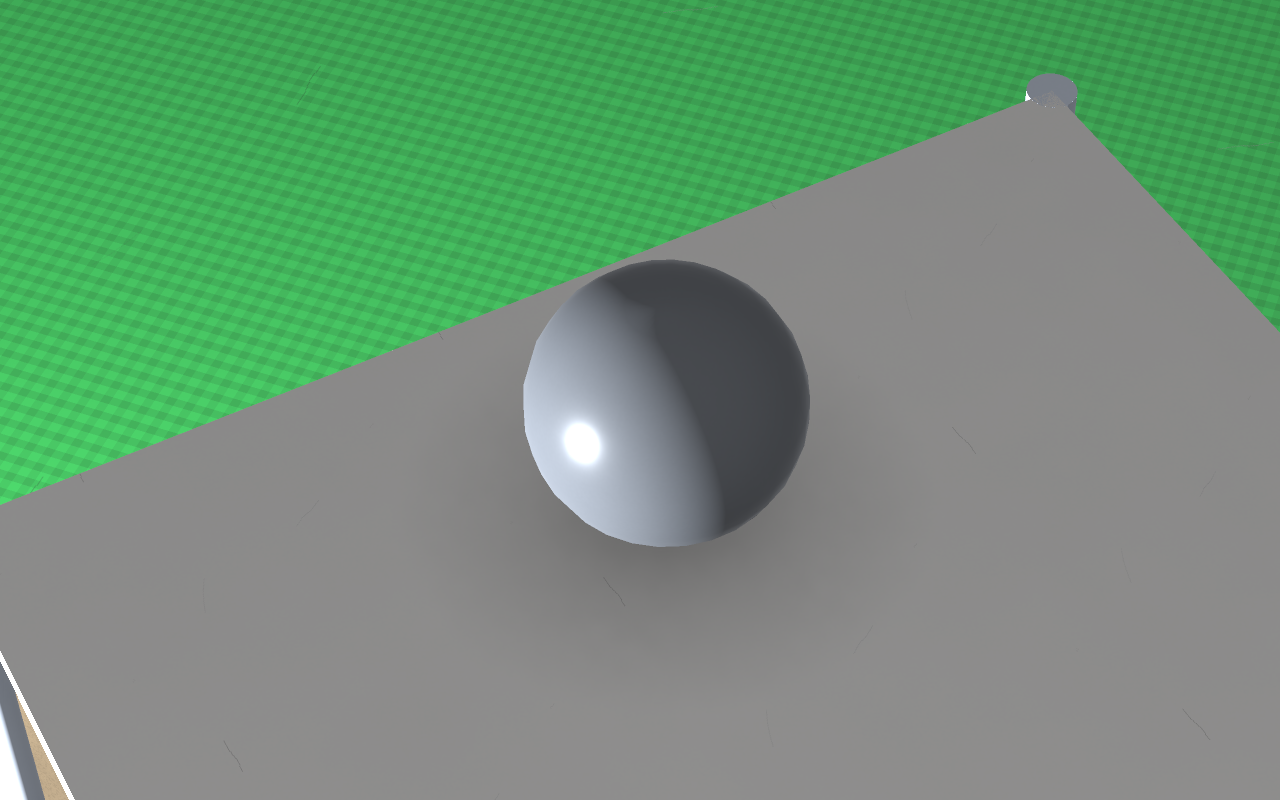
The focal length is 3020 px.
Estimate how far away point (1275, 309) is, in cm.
151.4
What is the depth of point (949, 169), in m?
0.800
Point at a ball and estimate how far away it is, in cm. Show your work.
Location: (666, 403)
Edge pixels: (666, 260), (666, 546)
Size in pixels = 546 - 260 = 286 px
Physical size ~ 6.5 cm
Distance from the camera = focal length * physical size / size in pixels = 3020 * 6.5 / 286 = 68.6 cm
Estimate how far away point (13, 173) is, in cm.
158.9
